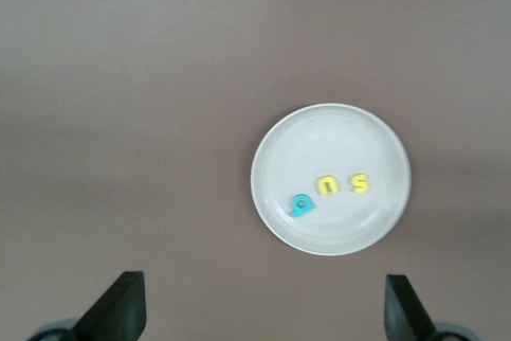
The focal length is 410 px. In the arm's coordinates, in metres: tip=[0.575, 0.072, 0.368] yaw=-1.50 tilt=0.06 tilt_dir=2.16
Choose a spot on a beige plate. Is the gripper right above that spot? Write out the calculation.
Beige plate: at (378, 133)
Going straight down, the gripper lands at: (298, 139)
Error right in the image: about 0.101 m
Error up in the image: about 0.007 m
Image right, in the arm's axes = (cos(yaw), sin(yaw)) = (cos(-1.50), sin(-1.50)) = (0.071, -0.997)
Image up, in the arm's axes = (-sin(yaw), cos(yaw)) = (0.997, 0.071)
Move = error right * image right + error up * image up = 0.101 * (0.071, -0.997) + 0.007 * (0.997, 0.071) = (0.014, -0.100) m
Target = tip + move = (0.575, 0.072) + (0.014, -0.100) = (0.589, -0.028) m
Length of the move = sqrt(0.014^2 + (-0.100)^2) = 0.101 m
Lined up (within 0.02 m)? 0.101 >= 0.02, so no
